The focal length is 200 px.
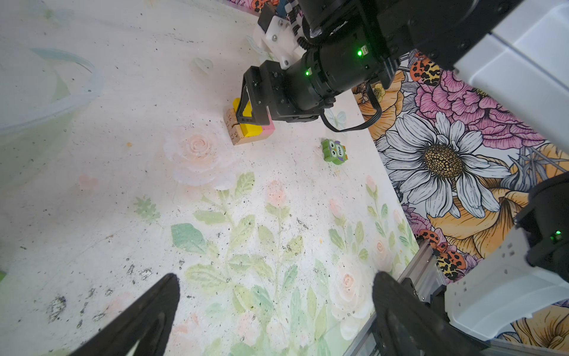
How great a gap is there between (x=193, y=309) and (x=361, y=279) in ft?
1.10

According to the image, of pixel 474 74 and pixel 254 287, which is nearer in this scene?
pixel 474 74

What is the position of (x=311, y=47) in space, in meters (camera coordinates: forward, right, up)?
(0.230, 0.039, 0.133)

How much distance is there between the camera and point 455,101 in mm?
556

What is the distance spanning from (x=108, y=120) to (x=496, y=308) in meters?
0.58

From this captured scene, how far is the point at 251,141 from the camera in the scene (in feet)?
1.18

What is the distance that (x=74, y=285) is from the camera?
0.20 meters

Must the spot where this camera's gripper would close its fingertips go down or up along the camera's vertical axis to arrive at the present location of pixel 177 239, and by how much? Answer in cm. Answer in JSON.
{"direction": "down", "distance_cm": 3.1}

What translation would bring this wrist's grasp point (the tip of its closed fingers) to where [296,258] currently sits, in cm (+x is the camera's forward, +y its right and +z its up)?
(25.4, 3.4, -9.1)

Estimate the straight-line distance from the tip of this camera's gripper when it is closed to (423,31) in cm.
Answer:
18.7

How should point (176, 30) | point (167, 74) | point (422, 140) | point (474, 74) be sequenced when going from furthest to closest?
point (422, 140)
point (176, 30)
point (167, 74)
point (474, 74)

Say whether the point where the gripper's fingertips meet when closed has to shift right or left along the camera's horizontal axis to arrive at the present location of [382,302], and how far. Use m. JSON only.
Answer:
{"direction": "right", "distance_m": 0.048}

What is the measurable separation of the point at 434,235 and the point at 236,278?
67.2cm

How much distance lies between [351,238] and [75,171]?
1.540 feet

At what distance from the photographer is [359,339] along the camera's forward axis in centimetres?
36.9

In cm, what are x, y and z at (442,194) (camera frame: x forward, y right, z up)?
(61.1, 50.6, -6.5)

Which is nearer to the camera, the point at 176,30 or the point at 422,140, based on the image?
the point at 176,30

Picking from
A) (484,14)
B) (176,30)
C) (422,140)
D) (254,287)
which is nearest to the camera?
(484,14)

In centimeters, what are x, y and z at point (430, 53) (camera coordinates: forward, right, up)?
(15.7, 12.1, 8.7)

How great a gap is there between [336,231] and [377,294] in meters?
0.35

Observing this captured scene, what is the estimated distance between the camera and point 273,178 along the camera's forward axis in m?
0.38

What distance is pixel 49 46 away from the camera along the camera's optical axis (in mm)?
246

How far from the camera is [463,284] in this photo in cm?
30.9

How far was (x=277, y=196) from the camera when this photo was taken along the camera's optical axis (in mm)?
367

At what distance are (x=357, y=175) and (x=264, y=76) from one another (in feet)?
1.30

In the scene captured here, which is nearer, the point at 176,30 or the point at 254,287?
the point at 254,287

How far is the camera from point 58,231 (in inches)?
7.90
